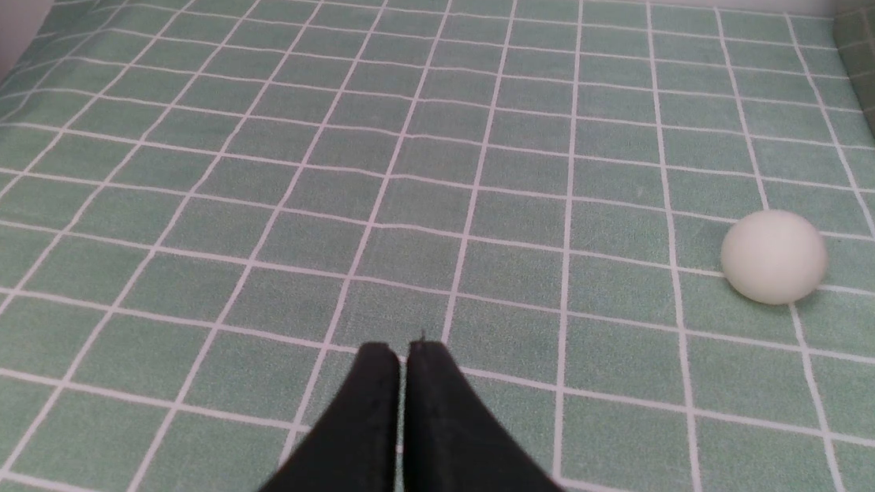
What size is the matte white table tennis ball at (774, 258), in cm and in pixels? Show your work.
Real size ≈ 3.8 cm
Edge pixels: (774, 210), (774, 304)
Size in the image = 304 - 210 = 94 px
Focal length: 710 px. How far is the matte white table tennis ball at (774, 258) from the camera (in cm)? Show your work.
Distance from the camera = focal length × real size / size in the image = 710 × 3.8 / 94 = 28.7 cm
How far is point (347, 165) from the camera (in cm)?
36.4
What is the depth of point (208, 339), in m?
0.283
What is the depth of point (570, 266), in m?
0.312
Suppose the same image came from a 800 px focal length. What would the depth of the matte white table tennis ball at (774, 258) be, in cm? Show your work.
Distance from the camera = focal length × real size / size in the image = 800 × 3.8 / 94 = 32.3 cm
